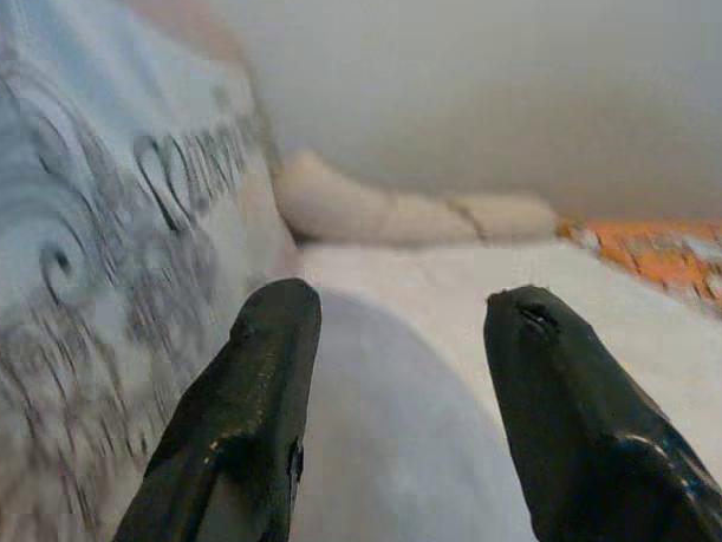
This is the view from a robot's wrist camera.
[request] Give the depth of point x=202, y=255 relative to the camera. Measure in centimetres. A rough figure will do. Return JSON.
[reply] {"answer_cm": 33}
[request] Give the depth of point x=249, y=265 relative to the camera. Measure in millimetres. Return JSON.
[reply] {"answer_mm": 514}
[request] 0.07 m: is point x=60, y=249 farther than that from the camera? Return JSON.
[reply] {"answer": true}
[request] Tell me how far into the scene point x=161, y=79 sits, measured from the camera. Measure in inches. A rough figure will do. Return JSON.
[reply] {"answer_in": 13}
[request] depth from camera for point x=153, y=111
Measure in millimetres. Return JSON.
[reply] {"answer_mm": 294}
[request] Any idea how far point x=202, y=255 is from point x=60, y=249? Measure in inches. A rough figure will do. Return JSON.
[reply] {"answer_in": 7}
